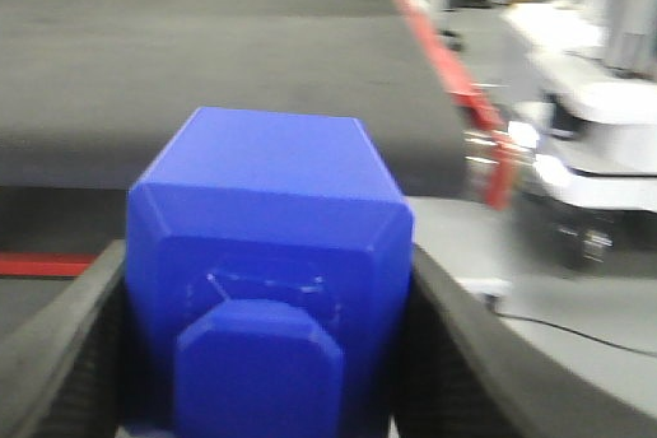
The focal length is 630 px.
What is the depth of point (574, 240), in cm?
185.6
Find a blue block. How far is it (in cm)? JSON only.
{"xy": [271, 206], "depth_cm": 9.8}
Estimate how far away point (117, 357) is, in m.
0.10
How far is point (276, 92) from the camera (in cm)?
91.6
